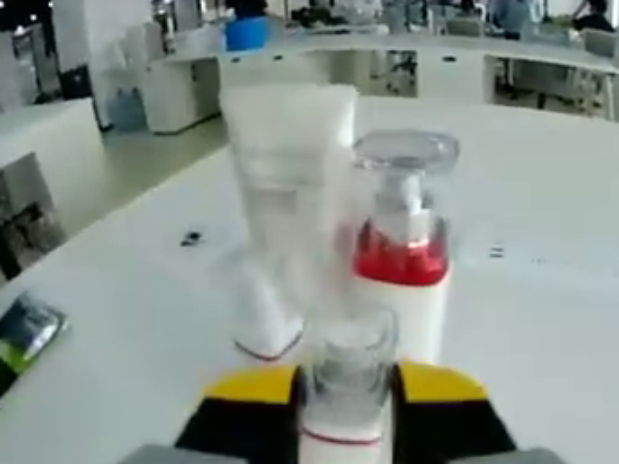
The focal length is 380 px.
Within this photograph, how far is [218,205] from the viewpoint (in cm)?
46.5

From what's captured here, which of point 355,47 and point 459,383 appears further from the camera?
point 355,47

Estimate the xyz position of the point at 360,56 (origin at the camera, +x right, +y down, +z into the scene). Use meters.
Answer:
(0.421, -1.489, 2.945)

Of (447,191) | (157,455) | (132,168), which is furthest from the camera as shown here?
(132,168)

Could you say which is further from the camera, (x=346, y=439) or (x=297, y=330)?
(x=297, y=330)

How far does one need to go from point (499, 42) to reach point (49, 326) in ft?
9.482

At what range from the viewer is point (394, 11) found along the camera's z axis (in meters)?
4.389

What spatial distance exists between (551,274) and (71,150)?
195.3 centimetres

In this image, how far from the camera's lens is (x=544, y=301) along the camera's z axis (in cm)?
26.0

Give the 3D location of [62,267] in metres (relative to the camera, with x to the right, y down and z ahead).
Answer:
(-0.295, 0.048, 0.378)

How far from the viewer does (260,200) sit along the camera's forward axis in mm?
156

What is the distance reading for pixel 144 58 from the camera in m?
3.303

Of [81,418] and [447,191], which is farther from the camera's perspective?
[447,191]

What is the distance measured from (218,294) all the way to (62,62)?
4.715 metres

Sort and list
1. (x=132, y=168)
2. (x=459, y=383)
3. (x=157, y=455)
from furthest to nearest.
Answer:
1. (x=132, y=168)
2. (x=459, y=383)
3. (x=157, y=455)

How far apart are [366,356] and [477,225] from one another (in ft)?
1.007

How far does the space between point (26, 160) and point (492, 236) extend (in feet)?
6.439

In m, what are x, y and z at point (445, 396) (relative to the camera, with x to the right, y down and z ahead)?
(0.034, 0.043, 0.087)

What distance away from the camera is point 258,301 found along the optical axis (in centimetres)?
15.6

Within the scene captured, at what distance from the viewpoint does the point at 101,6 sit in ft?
10.452

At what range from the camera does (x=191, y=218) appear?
447 mm

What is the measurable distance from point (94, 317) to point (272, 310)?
24.2 cm

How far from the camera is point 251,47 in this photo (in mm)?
2697
